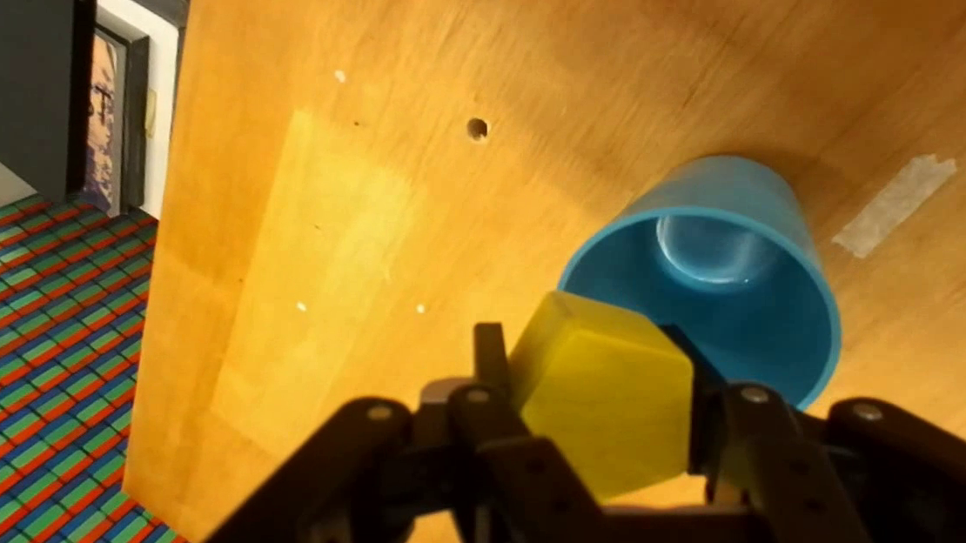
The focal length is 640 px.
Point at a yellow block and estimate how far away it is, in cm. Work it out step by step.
Pixel: (613, 413)
Edge pixels: (533, 315), (684, 472)
Apparent size = √((684 − 533)² + (472 − 315)²) = 218 px
Physical size ≈ 4.7 cm
Distance from the camera = focal length × physical size / apparent size = 640 × 4.7 / 218 = 13.8 cm
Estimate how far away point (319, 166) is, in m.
0.325
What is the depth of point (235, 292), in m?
0.406
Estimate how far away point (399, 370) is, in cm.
37.4
